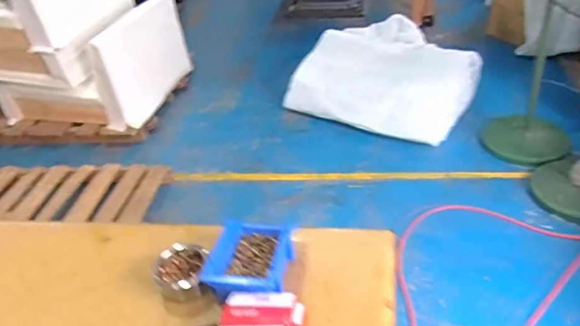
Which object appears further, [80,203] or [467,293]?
[80,203]

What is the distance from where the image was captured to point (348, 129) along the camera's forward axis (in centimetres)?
280.7

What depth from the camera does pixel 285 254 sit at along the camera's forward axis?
0.890 meters

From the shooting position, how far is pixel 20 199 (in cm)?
248.4

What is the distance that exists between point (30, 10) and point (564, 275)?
106.61 inches

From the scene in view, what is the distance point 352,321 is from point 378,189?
1.565 meters

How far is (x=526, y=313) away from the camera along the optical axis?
5.648ft

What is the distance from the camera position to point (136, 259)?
0.964 m

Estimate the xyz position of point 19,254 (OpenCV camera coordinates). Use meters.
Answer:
(-0.541, 0.185, 1.038)

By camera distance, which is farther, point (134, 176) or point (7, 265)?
point (134, 176)

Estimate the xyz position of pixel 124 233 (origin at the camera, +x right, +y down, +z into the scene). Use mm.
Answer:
(-331, 143, 1025)

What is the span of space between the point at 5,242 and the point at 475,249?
1.618 meters

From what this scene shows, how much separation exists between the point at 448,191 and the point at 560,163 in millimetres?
565

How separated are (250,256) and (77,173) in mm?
1934

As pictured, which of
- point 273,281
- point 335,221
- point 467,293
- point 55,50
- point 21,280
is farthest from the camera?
point 55,50

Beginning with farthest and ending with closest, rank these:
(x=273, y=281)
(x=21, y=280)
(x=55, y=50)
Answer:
(x=55, y=50) → (x=21, y=280) → (x=273, y=281)

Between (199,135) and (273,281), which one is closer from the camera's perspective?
(273,281)

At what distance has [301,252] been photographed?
0.934m

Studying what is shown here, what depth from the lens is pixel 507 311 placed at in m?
1.747

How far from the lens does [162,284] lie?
0.871 m

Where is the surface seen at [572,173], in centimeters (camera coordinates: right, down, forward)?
(128.7, 4.5, 214.2)

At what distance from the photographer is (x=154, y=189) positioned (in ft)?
8.379

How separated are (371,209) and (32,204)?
1.619m
